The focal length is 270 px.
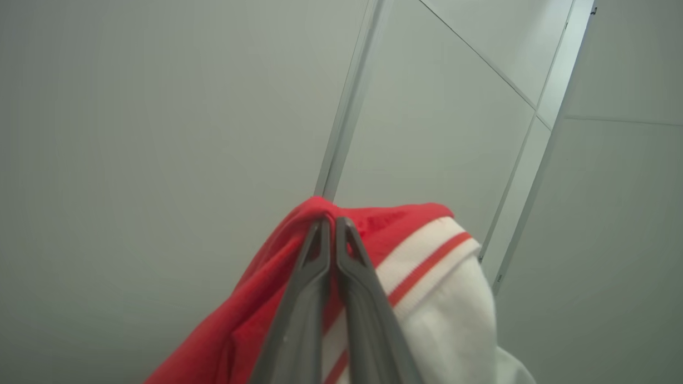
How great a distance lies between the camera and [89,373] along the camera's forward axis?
1.242ft

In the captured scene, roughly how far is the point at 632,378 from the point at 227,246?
1122 millimetres

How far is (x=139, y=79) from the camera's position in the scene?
369 millimetres

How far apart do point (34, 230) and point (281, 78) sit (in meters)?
0.41

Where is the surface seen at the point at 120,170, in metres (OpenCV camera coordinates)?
(-0.316, -0.031, 0.378)

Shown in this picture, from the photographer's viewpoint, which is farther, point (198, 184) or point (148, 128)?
point (198, 184)

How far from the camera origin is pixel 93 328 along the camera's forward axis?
0.39 meters

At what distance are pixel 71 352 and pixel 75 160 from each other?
28.7cm

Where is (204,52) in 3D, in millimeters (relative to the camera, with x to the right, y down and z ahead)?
(-202, -206, 403)

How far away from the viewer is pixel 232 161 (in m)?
0.47

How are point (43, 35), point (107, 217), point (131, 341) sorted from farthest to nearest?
point (131, 341), point (107, 217), point (43, 35)

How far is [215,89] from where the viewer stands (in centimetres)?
42.5

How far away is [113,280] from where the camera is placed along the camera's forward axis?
1.290ft

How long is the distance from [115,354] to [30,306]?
0.14 metres

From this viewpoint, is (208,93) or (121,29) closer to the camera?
(121,29)

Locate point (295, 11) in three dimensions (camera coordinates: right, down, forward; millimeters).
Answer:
(-77, -299, 461)

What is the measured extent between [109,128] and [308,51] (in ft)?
1.08

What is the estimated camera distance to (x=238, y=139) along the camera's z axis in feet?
1.52

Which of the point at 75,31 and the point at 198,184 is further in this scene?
the point at 198,184

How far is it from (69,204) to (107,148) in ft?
0.30

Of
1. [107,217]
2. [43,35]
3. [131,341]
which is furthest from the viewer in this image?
[131,341]

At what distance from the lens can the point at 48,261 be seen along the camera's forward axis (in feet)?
1.13

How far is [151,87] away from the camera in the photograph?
37.8 centimetres
